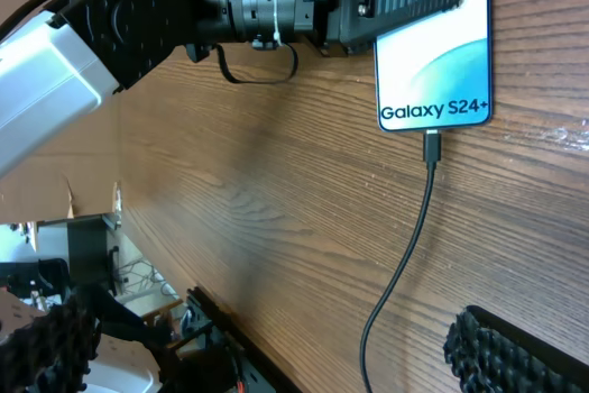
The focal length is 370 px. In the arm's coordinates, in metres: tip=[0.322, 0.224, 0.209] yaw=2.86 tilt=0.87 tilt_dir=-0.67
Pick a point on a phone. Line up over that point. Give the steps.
Phone: at (433, 55)
Spot straight below the gripper: (526, 213)
Offset right in the image ≈ -0.066 m
Offset up in the image ≈ 0.110 m
Image right, in the arm's axes = (cos(yaw), sin(yaw)) = (cos(2.86), sin(2.86)) = (-0.961, 0.278)
Image up, in the arm's axes = (-sin(yaw), cos(yaw)) = (-0.278, -0.961)
Move = offset right * image right + offset up * image up = -0.066 * (-0.961, 0.278) + 0.110 * (-0.278, -0.961) = (0.033, -0.124) m
Goal = tip + move = (0.322, 0.224) + (0.033, -0.124) = (0.355, 0.100) m
Length of the move = sqrt(0.033^2 + (-0.124)^2) = 0.128 m
Lined up before moving (within 0.02 m)? 0.128 >= 0.02, so no
